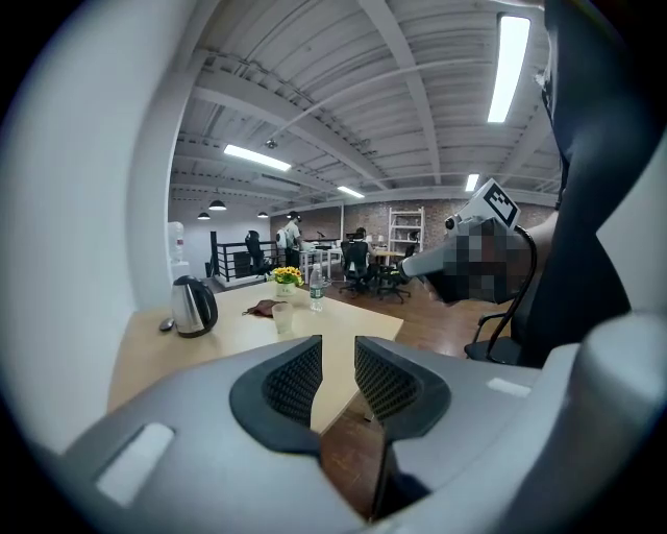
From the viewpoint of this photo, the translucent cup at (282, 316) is two feet away.
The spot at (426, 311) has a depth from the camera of eight feet.
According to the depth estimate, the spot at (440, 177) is eleven feet from the camera.
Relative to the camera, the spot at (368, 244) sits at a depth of nine feet.
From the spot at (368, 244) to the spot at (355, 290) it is four feet.
